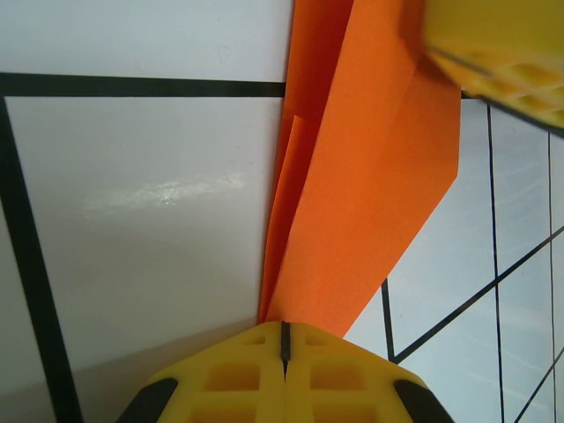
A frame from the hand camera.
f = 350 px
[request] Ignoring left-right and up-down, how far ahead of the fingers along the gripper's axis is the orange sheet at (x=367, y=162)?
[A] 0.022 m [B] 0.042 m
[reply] B
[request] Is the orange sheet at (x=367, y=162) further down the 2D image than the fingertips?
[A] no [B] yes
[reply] A
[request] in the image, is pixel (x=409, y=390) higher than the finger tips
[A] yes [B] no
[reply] B
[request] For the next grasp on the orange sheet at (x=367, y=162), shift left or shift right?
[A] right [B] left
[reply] A
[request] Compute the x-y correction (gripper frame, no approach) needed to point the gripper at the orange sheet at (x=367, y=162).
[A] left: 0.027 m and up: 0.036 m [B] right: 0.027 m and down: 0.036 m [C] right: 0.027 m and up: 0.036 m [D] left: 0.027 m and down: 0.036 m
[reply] C
